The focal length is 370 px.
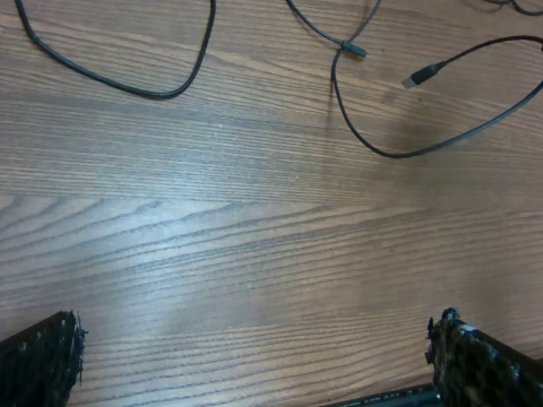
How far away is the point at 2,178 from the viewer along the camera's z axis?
0.290 metres

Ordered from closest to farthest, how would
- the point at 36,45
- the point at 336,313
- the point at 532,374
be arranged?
the point at 532,374 → the point at 36,45 → the point at 336,313

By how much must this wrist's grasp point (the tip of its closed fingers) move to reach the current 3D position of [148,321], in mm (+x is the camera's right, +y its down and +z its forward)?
(-104, 69, 222)

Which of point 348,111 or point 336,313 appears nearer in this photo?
point 336,313

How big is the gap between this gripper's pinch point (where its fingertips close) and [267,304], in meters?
0.276

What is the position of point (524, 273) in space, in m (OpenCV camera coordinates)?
(0.356, 0.098, 0.523)

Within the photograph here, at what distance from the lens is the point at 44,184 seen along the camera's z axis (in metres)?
0.301

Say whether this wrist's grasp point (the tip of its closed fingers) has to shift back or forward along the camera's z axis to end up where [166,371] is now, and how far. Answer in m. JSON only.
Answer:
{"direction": "forward", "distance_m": 0.221}

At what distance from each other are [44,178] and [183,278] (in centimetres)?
14.6

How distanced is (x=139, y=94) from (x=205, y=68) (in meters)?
0.075

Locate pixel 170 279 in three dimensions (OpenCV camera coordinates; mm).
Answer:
(-92, 69, 330)

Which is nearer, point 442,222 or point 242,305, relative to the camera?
point 242,305

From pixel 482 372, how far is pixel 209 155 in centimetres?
31.7

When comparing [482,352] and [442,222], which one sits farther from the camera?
[442,222]

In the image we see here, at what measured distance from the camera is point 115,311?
1.010 ft

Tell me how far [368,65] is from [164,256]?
343 mm

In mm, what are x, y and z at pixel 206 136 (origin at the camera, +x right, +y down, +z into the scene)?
(-65, -67, 367)

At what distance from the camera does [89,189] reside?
0.315m

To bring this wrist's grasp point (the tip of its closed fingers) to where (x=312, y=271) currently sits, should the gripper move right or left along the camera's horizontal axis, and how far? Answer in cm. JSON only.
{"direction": "right", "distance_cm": 4.7}

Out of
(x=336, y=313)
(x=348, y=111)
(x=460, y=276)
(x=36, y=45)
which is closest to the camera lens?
(x=36, y=45)

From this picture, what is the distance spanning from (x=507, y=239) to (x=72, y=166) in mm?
551

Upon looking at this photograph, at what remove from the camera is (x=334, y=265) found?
401 mm

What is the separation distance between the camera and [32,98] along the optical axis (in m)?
0.308

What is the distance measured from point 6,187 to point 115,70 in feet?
0.462

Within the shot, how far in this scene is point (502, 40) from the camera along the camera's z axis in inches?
22.78

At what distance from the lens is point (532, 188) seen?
22.15 inches

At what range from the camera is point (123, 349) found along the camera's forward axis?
30.5cm
